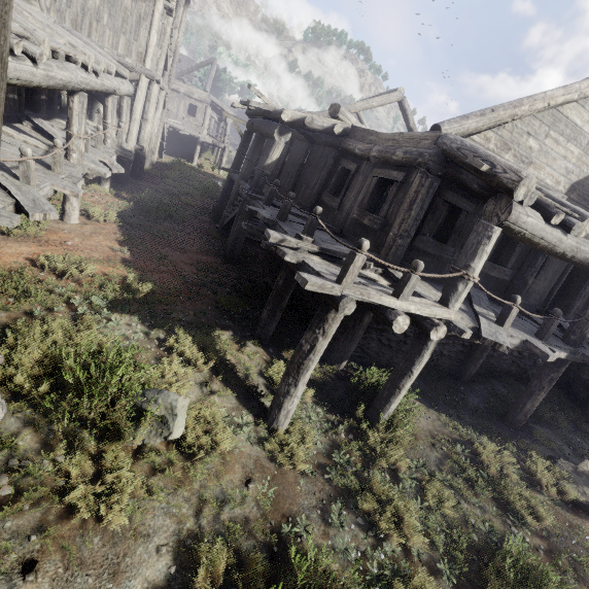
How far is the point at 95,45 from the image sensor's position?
1248cm

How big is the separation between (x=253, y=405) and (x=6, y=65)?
18.6 feet

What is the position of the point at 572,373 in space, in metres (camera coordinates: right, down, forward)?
(10.89, 3.10, 13.49)

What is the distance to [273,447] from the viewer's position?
561cm

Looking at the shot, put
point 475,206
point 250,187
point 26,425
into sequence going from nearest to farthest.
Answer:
point 26,425 < point 475,206 < point 250,187

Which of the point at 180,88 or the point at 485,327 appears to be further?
the point at 180,88

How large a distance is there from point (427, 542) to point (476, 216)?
7227mm

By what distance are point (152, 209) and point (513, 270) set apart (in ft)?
41.7

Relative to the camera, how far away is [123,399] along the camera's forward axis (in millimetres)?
4159

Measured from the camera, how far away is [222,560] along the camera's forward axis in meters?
3.82

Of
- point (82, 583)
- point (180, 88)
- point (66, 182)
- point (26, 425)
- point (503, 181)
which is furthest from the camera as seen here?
point (180, 88)

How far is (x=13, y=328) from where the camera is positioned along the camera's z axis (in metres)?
4.96

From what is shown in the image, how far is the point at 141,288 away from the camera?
7.34 m

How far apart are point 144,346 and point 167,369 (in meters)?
0.73

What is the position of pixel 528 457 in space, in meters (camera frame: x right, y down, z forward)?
(5.52, 3.86, 8.07)

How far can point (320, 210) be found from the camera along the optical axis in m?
7.00

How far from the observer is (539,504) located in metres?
6.84

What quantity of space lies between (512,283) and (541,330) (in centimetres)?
256

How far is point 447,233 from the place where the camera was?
8556 millimetres

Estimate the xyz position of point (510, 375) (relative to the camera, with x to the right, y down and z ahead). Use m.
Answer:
(7.81, 2.94, 12.35)

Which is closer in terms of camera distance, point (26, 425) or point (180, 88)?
point (26, 425)

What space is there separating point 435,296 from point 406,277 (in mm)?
2239

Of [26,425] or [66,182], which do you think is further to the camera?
[66,182]
